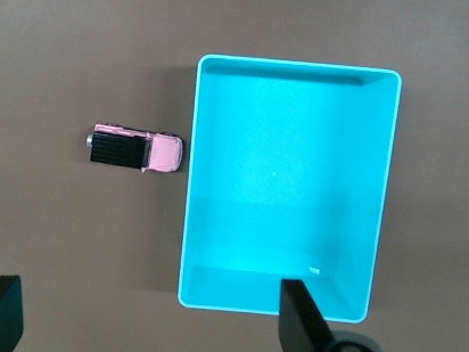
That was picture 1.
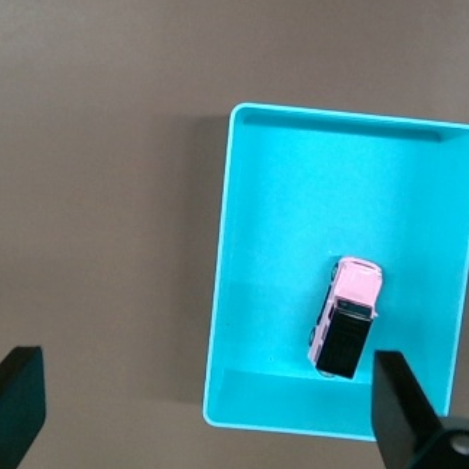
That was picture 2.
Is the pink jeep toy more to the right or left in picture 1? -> left
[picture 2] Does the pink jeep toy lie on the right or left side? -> right
